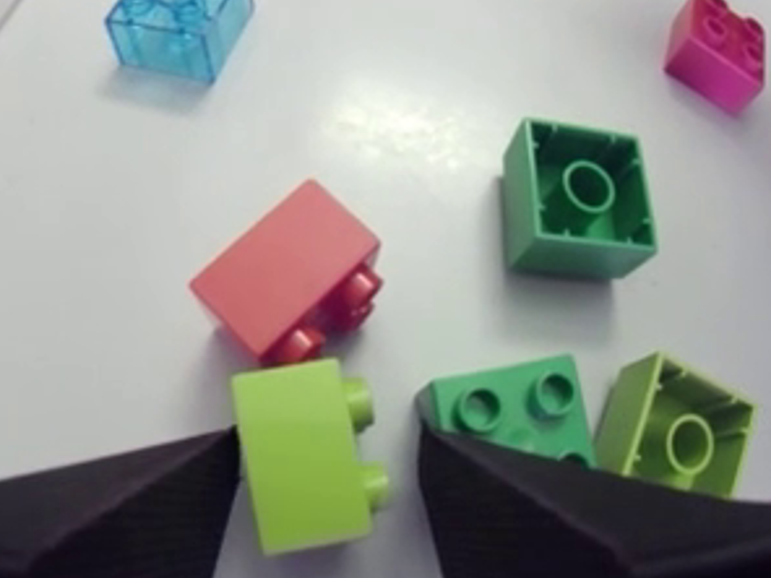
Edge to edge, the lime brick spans 2.0cm.
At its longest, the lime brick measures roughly 3.1cm.
